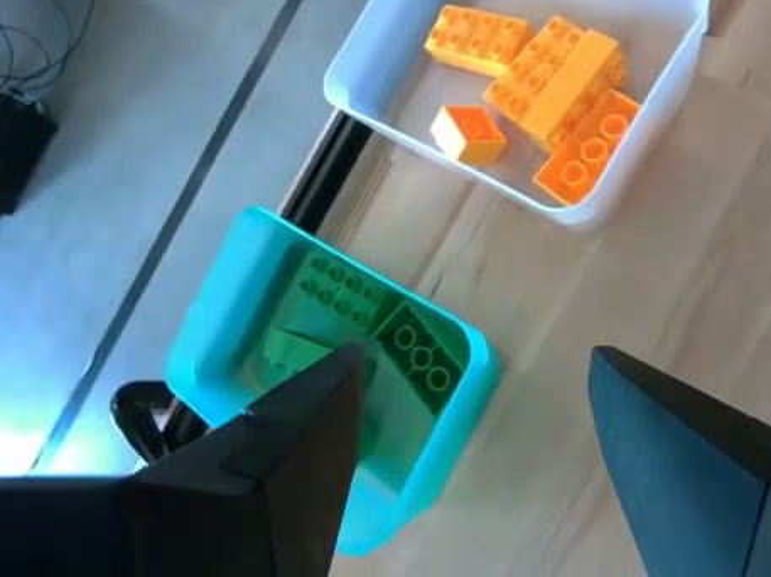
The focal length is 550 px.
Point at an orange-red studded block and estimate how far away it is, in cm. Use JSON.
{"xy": [512, 93], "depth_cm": 32.2}
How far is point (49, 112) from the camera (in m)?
2.359
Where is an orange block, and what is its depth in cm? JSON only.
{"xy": [478, 37], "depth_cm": 33.9}
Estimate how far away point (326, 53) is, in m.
1.666
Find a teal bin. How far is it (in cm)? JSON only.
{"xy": [291, 301], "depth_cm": 39.1}
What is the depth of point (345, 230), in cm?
38.6
